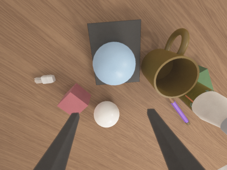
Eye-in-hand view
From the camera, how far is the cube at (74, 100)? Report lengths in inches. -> Close to 8.9 in.
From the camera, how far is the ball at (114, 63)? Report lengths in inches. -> Close to 6.0 in.
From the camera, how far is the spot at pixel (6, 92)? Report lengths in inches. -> Close to 10.2 in.
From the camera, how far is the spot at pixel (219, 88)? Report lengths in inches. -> Close to 10.9 in.
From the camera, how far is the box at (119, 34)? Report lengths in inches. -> Close to 7.8 in.
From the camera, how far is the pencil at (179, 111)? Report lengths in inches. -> Close to 11.4 in.
